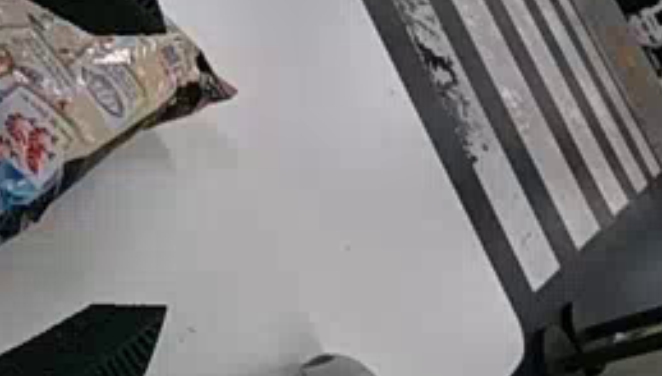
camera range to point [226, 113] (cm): 43.0
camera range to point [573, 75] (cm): 451.1
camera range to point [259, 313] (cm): 37.5
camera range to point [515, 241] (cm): 244.1
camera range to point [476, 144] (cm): 257.1
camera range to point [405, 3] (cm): 265.3
